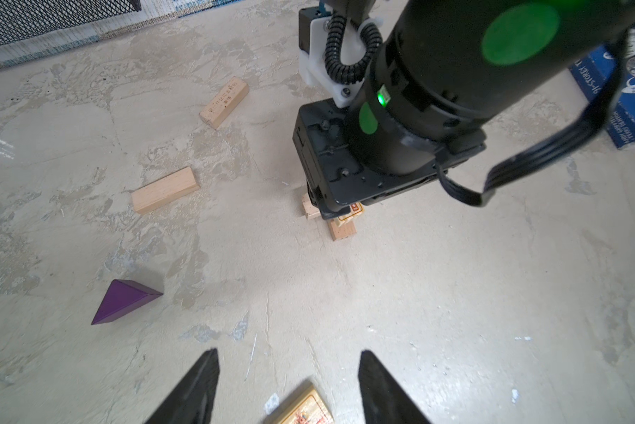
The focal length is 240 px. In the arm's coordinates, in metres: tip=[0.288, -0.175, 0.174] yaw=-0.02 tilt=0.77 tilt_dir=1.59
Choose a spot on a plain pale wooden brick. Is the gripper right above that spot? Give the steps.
Plain pale wooden brick: at (179, 184)
Going straight down, the gripper lands at: (292, 305)
Offset right in the image ≈ -0.135 m
Offset up in the image ≈ 0.127 m
Image right, in the arm's axes = (cos(yaw), sin(yaw)) = (cos(-0.02), sin(-0.02)) = (1.000, -0.020)
Image up, in the arm's axes = (-sin(yaw), cos(yaw)) = (0.020, 1.000)
Move = offset right × image right + offset up × image up = -0.135 × (1.000, -0.020) + 0.127 × (0.020, 1.000) = (-0.132, 0.130) m
Goal = tip + move = (0.288, -0.175) + (-0.132, 0.130) = (0.156, -0.045) m
Length of the move = √((-0.132)² + 0.130²) = 0.185 m
Lined up (within 0.02 m)? 0.185 ≥ 0.02, so no
